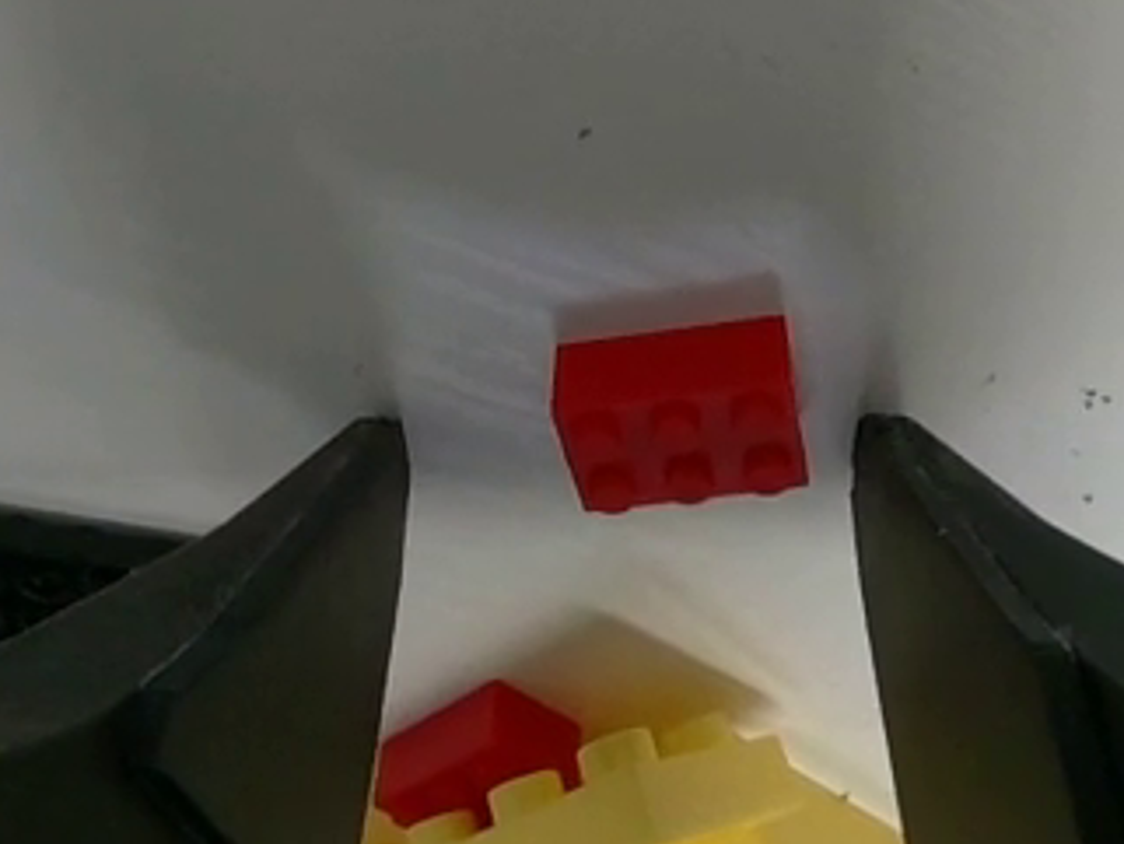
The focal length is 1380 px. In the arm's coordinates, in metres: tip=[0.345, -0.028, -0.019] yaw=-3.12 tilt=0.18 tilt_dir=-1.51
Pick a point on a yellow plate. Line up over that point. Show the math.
Yellow plate: pixel (597, 835)
Where the gripper would land: (626, 448)
Error right in the image ≈ -0.003 m
Error up in the image ≈ -0.043 m
Image right, in the arm's axes = (cos(yaw), sin(yaw)) = (cos(-3.12), sin(-3.12)) = (-1.000, -0.022)
Image up, in the arm's axes = (-sin(yaw), cos(yaw)) = (0.022, -1.000)
Move = error right · image right + error up · image up = -0.003 · (-1.000, -0.022) + (-0.043) · (0.022, -1.000) = (0.002, 0.043) m
New position = tip + move = (0.345, -0.028) + (0.002, 0.043) = (0.347, 0.015) m
Distance to move = √(0.002² + 0.043²) = 0.043 m
Lined up before moving (within 0.02 m)? 0.043 ≥ 0.02, so no
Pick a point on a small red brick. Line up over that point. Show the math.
Small red brick: pixel (681, 407)
Where the gripper would land: (626, 448)
Error right in the image ≈ 0.006 m
Error up in the image ≈ 0.015 m
Image right, in the arm's axes = (cos(yaw), sin(yaw)) = (cos(-3.12), sin(-3.12)) = (-1.000, -0.022)
Image up, in the arm's axes = (-sin(yaw), cos(yaw)) = (0.022, -1.000)
Move = error right · image right + error up · image up = 0.006 · (-1.000, -0.022) + 0.015 · (0.022, -1.000) = (-0.006, -0.015) m
New position = tip + move = (0.345, -0.028) + (-0.006, -0.015) = (0.339, -0.043) m
Distance to move = √((-0.006)² + (-0.015)²) = 0.016 m
Lined up before moving (within 0.02 m)? 0.016 < 0.02, so yes
